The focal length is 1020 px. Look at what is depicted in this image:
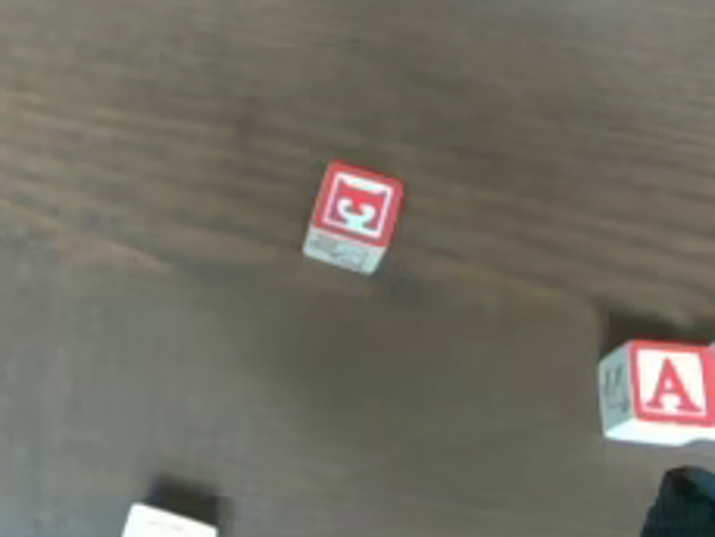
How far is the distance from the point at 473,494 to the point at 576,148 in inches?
6.13

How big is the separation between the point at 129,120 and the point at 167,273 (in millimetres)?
72

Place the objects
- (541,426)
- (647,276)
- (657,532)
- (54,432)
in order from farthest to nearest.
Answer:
1. (647,276)
2. (541,426)
3. (54,432)
4. (657,532)

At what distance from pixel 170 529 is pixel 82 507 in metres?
0.045

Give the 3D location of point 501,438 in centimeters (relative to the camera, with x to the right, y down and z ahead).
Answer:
(5.1, 6.3, 40.9)

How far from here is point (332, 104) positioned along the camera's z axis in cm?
44.5

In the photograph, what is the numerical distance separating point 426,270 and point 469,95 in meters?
0.085

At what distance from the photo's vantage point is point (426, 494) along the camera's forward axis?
0.397 metres

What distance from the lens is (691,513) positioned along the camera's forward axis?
97 millimetres

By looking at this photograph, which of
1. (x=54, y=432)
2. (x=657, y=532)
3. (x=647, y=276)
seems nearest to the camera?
(x=657, y=532)

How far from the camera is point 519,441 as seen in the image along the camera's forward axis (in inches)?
16.13

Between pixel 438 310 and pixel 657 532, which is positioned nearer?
pixel 657 532

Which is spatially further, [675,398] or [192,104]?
[192,104]

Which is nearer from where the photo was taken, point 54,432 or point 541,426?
point 54,432

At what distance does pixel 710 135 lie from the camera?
0.470 m

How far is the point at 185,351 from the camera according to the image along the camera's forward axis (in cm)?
39.8

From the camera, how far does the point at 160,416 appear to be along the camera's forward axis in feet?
1.274

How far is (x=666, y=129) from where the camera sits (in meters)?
0.468

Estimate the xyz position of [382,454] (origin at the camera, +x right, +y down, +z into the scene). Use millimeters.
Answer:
(7, 69, 399)

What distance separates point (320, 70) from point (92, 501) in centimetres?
20.6

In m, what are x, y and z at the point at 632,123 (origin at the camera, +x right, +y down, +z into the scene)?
(0.117, -0.064, 0.466)

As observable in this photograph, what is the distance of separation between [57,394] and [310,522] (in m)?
0.106

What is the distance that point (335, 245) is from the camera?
40.2 centimetres
